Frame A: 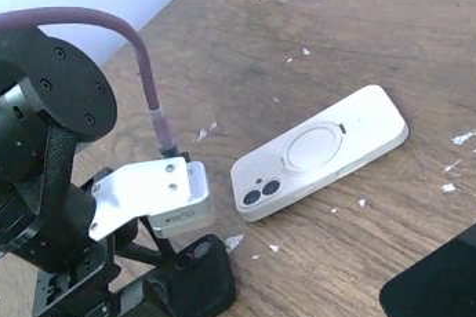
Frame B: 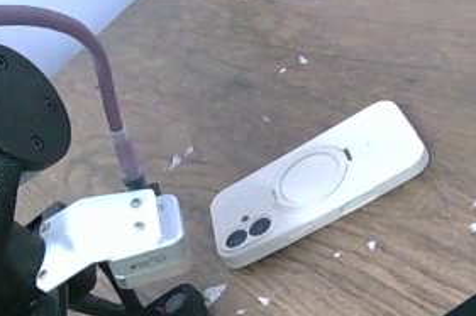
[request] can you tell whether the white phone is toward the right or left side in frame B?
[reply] right
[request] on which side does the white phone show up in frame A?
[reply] right
